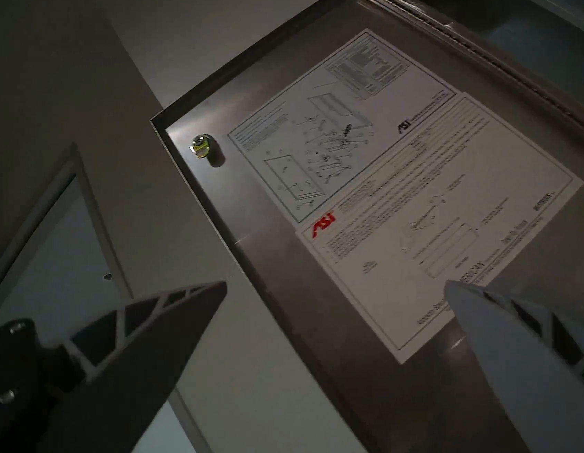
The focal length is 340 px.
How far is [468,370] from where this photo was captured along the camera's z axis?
220 millimetres

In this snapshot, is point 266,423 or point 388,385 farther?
point 266,423

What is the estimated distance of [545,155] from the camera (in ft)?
0.807

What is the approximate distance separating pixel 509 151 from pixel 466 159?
0.125ft

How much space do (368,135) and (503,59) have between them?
0.482 ft

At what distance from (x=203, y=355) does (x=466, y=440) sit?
0.615m

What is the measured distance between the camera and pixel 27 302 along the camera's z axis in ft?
4.547

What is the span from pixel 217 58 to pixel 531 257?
0.491 metres

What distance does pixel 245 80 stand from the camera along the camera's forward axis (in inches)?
14.62

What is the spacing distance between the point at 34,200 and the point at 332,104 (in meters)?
1.285

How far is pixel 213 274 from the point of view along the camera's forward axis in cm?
76.7

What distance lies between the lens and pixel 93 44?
43.23 inches

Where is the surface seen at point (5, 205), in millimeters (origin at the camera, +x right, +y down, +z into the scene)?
(-1155, -65, 1251)

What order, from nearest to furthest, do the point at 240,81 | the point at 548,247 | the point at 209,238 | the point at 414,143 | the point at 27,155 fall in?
the point at 548,247, the point at 414,143, the point at 240,81, the point at 209,238, the point at 27,155

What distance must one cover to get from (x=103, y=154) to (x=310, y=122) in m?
0.931

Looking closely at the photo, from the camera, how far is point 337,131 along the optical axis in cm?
31.4

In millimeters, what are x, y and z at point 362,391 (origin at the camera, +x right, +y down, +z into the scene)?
(49, 120, 238)

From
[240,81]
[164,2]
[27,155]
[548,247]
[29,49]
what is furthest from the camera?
[27,155]

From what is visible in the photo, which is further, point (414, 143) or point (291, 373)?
point (291, 373)

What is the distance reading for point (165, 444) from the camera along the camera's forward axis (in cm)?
87.1

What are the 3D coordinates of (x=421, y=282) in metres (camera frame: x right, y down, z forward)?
(0.098, 0.044, 0.248)

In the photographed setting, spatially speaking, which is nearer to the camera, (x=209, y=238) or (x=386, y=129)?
(x=386, y=129)

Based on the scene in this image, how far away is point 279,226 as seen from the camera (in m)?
0.299
